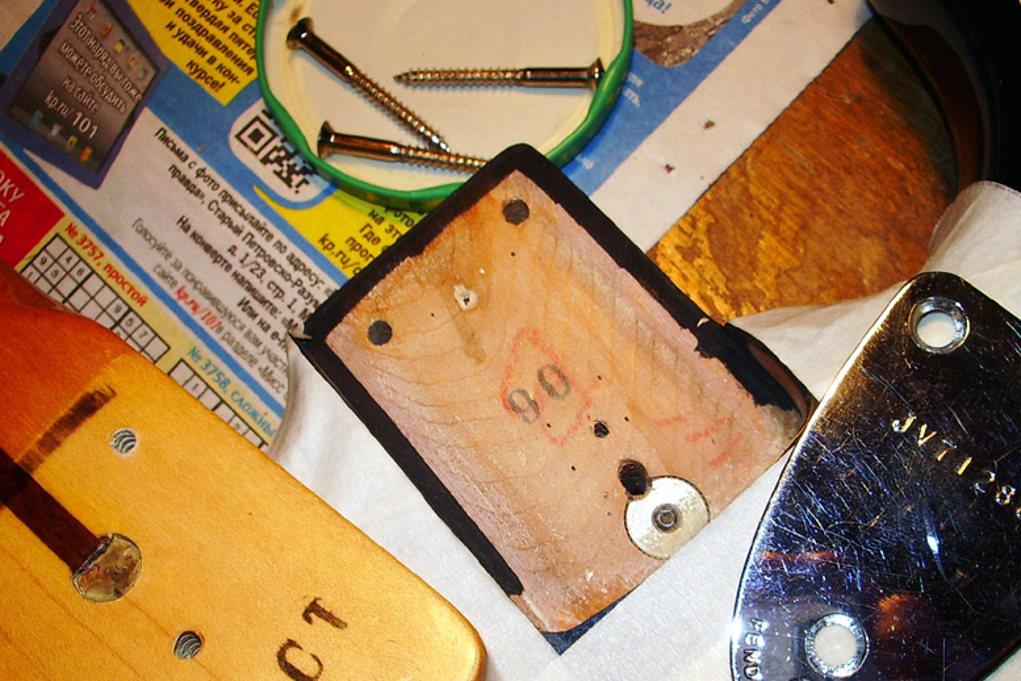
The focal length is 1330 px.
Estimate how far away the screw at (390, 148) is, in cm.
28.3
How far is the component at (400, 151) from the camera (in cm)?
28.3
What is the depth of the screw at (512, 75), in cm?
27.6
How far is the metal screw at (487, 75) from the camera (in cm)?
27.6
